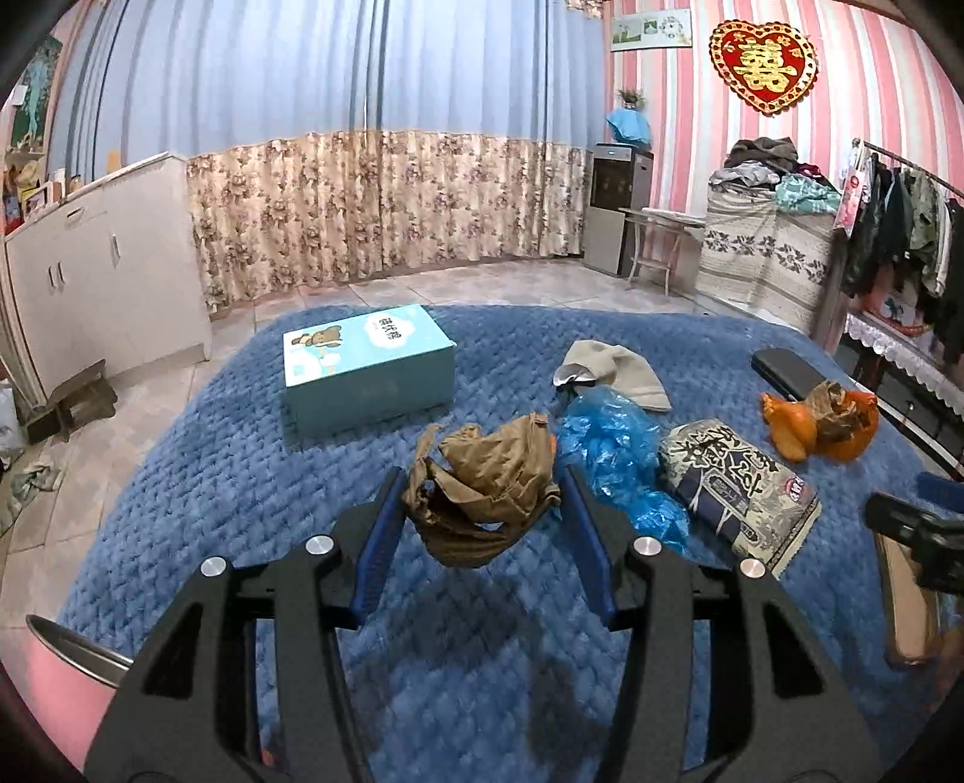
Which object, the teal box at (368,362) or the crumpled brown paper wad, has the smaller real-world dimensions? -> the crumpled brown paper wad
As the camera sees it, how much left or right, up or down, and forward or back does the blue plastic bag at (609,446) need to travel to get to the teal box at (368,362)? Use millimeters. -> 130 millimeters to the left, 43 millimeters up and 44 millimeters forward
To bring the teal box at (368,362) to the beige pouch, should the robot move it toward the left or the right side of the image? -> right
